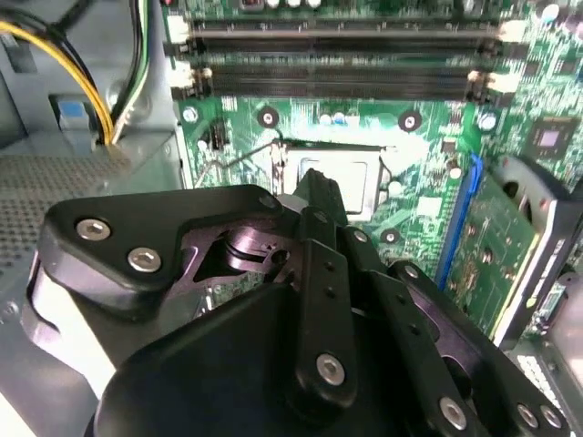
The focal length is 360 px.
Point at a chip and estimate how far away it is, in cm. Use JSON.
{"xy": [551, 134], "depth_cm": 18.3}
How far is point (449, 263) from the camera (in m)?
0.223
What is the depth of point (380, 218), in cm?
22.3
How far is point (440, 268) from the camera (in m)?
0.234
